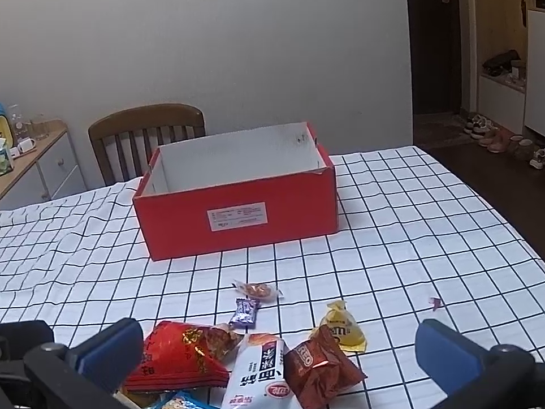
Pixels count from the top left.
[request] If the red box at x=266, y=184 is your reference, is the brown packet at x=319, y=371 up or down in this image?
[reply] down
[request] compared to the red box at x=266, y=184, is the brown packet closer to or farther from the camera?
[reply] closer
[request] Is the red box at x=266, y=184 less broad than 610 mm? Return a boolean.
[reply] true
